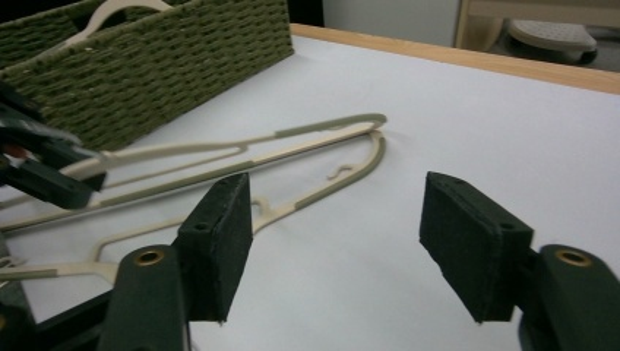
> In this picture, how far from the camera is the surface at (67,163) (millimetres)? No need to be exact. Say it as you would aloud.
Two hundred nine millimetres
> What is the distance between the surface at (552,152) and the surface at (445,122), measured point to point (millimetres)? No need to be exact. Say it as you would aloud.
Ninety-six millimetres
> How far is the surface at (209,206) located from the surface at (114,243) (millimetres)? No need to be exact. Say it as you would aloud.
Two hundred forty millimetres
